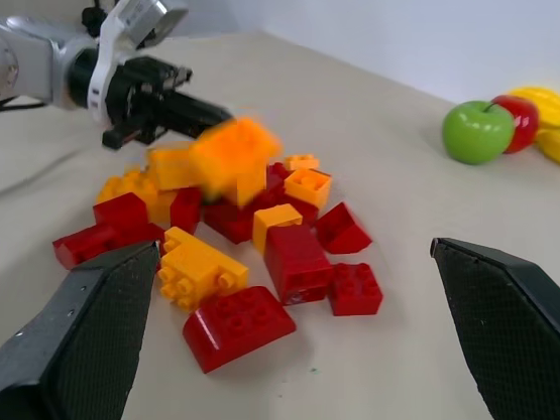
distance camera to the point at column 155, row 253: 0.10 metres
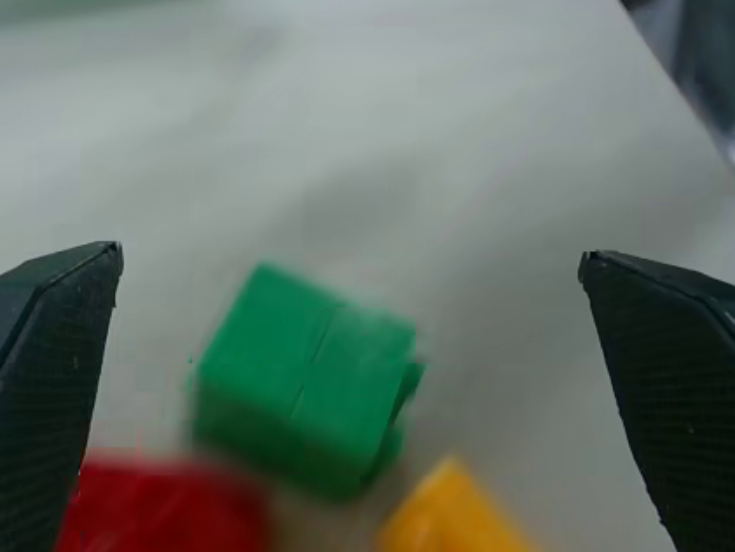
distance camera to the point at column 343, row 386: 0.13 metres
